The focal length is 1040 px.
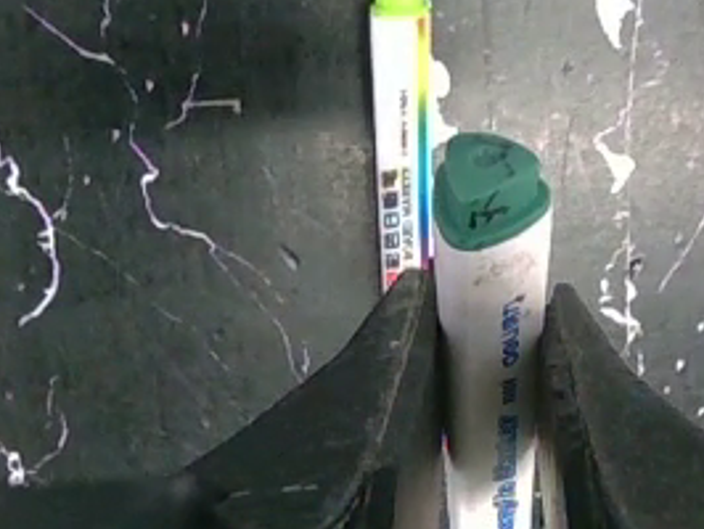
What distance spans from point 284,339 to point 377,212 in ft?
0.111

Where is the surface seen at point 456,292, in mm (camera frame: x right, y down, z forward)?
(12, 3, 120)

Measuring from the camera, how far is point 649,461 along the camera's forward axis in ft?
0.255

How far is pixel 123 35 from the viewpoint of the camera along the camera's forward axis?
0.191 m

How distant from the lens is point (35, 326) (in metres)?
0.217

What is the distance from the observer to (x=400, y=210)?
0.656 feet

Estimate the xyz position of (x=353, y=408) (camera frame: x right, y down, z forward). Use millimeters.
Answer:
(0, 12, 93)

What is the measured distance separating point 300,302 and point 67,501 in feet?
0.597

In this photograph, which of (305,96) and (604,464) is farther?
(305,96)

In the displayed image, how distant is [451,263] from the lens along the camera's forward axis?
118 mm

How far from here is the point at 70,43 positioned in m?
0.191

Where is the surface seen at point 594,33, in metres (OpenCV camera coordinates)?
(0.047, -0.045, 0.196)

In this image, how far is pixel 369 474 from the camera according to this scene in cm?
7.8

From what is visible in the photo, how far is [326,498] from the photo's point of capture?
7.2 cm

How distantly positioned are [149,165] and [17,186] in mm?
24

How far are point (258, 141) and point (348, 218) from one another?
24 millimetres

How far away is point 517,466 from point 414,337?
3.9 centimetres

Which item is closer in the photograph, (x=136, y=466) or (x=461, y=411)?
(x=461, y=411)

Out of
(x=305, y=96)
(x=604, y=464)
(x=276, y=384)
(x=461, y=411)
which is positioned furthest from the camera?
(x=276, y=384)

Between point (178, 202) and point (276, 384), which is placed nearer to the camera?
point (178, 202)

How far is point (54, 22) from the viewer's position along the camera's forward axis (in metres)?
0.190

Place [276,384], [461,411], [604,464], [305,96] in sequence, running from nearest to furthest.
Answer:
[604,464] → [461,411] → [305,96] → [276,384]

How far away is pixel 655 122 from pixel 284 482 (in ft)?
0.496
